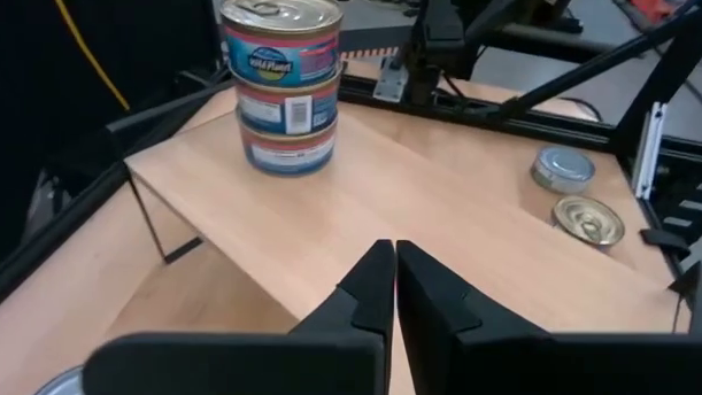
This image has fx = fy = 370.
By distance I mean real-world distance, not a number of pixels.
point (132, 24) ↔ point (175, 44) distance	0.2 meters
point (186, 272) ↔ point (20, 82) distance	1.5 meters
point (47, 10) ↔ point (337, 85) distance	1.5 meters
